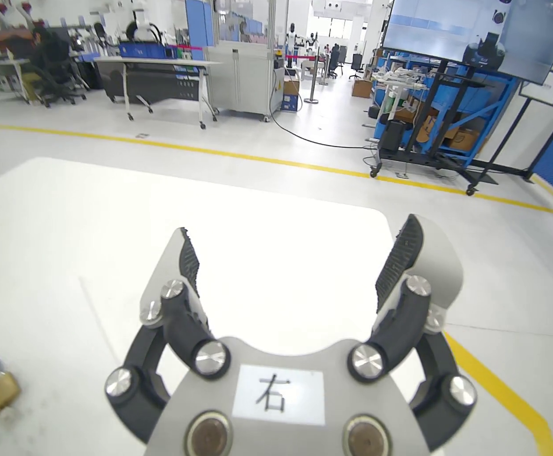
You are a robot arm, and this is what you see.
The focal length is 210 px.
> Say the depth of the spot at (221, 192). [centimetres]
Somewhere near 50.3 centimetres.
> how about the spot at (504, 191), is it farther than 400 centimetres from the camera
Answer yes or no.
No.
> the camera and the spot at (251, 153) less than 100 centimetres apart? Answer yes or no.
No.
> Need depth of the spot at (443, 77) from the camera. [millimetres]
It's 1618 millimetres away.
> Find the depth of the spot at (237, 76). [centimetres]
271.9 centimetres from the camera.
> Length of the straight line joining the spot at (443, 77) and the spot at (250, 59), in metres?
I get 2.205 metres.
